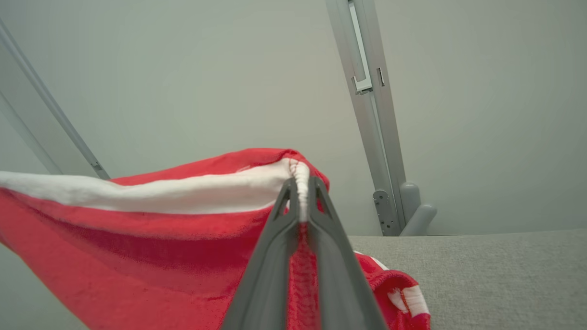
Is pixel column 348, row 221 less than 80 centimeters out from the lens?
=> Yep
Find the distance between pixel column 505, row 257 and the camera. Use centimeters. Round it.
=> 20
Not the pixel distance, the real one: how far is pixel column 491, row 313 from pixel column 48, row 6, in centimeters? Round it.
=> 113
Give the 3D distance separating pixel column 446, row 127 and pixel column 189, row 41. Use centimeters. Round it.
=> 59
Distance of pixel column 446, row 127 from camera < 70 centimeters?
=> Yep
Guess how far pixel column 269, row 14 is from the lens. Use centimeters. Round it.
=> 47
